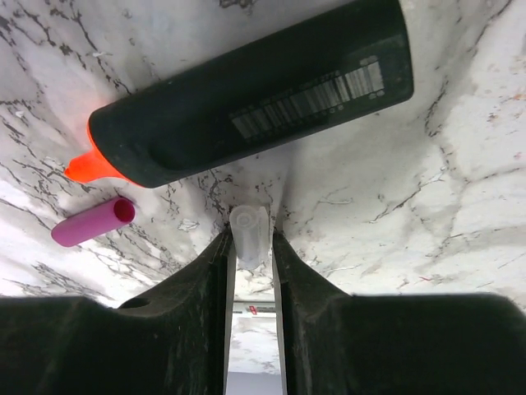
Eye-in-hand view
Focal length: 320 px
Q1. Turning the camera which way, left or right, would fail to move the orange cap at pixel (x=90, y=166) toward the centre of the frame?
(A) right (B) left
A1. A

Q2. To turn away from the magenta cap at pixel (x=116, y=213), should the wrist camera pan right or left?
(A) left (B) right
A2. B

